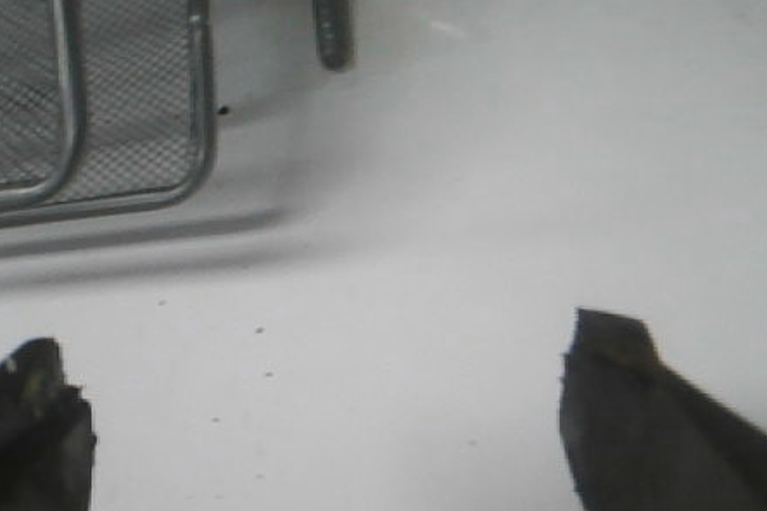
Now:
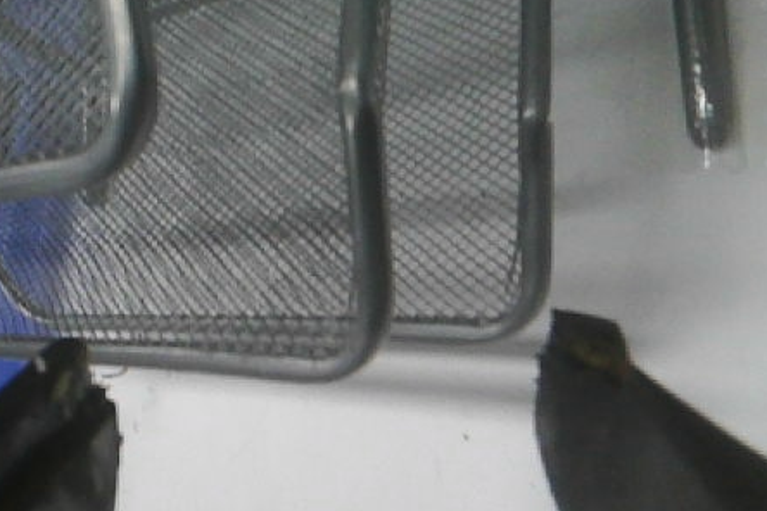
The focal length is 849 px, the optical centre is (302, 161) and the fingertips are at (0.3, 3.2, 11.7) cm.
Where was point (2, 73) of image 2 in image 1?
out of view
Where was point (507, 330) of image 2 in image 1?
[187, 191]
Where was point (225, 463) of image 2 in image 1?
out of view
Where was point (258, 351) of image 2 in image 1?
out of view
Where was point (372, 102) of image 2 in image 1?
out of view
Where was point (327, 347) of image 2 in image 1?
[39, 178]
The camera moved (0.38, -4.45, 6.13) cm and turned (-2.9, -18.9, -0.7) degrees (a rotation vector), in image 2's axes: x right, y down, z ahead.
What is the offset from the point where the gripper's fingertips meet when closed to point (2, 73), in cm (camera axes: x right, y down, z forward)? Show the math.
Match in image 1: out of view, so can't triangulate
Depth ≈ 16.1 cm
Right of the camera = (x − centre x) × depth / focal length = (2 − 302) × 16.1 / 849 = -5.7 cm
Down from the camera = (y − centre y) × depth / focal length = (73 − 161) × 16.1 / 849 = -1.7 cm
Offset = (right, down, depth) − fingertips = (-5.7, -1.7, 16.1) − (0.3, 3.2, 11.7) = (-6.0, -4.9, 4.4) cm
Between the fingers? no
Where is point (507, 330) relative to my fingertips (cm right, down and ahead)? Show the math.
Match in image 1: (187, 191)
Lens distortion: small
Without the rotation = (187, 191) rotated by (2.9, 18.9, 0.7) degrees = (470, 148)
Parallax in y = 148 − 330 = -182 px
Pixels from centre = 148 − 161 = -13 px
Depth = (focal length × move down − pixels from centre × move ahead) / parallax = (849 × (-4.45) − (-13) × 6.13) / (-182) = (-3778.05 − (-79.69)) / (-182) = -3698.36 / (-182) = 20.3 cm
Right of the camera = (x − centre x) × depth / focal length = (507 − 302) × 20.3 / 849 = 4.9 cm
Down from the camera = (y − centre y) × depth / focal length = (330 − 161) × 20.3 / 849 = 4.0 cm
Offset = (right, down, depth) − fingertips = (4.9, 4.0, 20.3) − (0.3, 3.2, 11.7) = (4.6, 0.8, 8.6) cm
Between the fingers? no
